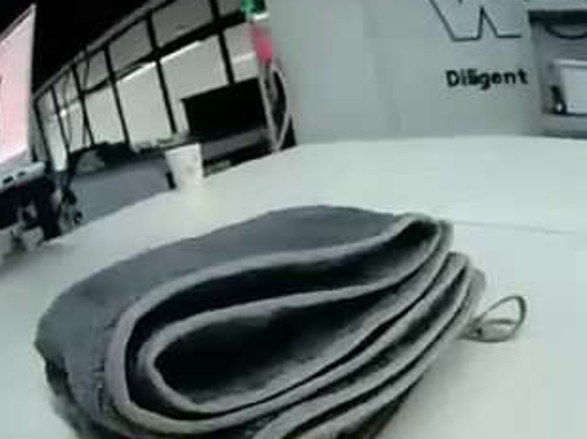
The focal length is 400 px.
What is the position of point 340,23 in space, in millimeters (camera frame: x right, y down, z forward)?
(363, -1354, 2546)

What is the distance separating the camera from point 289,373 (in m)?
0.108

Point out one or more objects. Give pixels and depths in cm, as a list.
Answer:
- towel (249, 310): 11.4 cm

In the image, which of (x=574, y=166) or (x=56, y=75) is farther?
(x=56, y=75)

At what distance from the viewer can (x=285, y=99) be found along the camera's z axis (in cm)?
279.2

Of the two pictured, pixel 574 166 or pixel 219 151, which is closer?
pixel 574 166

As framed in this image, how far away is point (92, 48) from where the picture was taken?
4.701 meters

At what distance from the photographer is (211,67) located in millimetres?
3915

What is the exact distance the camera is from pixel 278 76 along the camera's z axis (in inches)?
105.70

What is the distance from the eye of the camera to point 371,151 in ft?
2.779

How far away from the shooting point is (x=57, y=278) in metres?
0.400

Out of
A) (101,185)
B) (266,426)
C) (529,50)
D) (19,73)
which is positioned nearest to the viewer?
(266,426)

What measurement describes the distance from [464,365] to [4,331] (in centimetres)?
36.1

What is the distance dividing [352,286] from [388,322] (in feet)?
0.060

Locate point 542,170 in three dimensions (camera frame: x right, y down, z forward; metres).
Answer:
(0.362, -0.080, 0.500)

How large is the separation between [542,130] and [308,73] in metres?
1.642

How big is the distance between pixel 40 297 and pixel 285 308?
35.1 centimetres

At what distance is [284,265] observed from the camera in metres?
0.132
